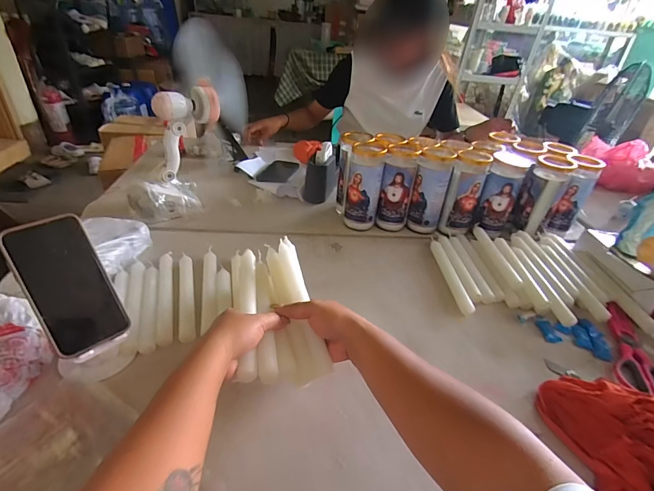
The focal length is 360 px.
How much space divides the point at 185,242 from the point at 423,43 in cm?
105.2

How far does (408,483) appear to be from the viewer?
391mm

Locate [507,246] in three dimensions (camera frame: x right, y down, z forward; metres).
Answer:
(0.377, 0.003, 0.748)

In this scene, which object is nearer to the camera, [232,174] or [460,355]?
[460,355]

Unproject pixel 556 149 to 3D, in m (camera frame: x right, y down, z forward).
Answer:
(0.563, -0.236, 0.881)

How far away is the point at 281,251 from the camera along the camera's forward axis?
0.54 meters

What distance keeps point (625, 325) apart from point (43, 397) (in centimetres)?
87.3

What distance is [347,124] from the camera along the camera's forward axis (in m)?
1.47

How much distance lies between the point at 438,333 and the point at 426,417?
0.894 ft

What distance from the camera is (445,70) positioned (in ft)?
4.35

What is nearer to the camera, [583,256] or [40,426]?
[40,426]

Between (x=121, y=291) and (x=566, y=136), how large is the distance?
2.38 m

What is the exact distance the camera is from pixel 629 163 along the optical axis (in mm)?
1179

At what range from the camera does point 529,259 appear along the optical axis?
71.2 centimetres

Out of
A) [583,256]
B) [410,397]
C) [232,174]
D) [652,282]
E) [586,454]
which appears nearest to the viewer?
[410,397]

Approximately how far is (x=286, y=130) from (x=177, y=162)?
0.79 meters

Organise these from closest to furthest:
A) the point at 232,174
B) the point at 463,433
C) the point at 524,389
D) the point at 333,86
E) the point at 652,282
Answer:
the point at 463,433 → the point at 524,389 → the point at 652,282 → the point at 232,174 → the point at 333,86

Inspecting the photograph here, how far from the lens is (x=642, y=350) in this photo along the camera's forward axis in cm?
56.9

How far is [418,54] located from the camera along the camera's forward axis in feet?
4.12

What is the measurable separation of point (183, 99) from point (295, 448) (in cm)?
67.8

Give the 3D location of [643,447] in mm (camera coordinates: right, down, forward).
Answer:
(344, 220, 391)

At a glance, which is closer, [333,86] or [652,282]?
[652,282]

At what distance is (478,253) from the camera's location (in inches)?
29.14
